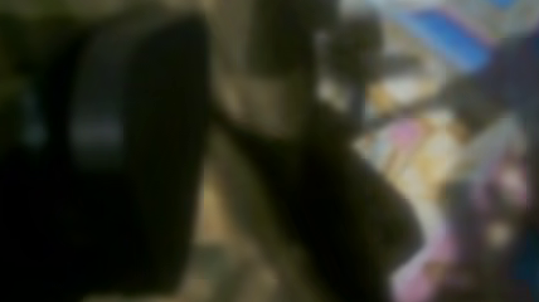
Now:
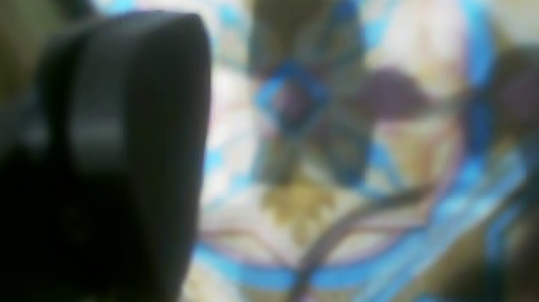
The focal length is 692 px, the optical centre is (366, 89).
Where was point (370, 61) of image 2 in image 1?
out of view
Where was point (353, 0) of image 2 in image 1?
out of view
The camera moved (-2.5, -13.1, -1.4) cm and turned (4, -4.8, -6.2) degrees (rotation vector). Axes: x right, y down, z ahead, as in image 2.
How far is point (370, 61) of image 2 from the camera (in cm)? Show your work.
Match in image 1: out of view, so can't triangulate
Depth by eye ≈ 14.9 cm
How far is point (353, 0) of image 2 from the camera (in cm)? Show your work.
Match in image 1: out of view, so can't triangulate
Depth by eye ≈ 14.6 cm
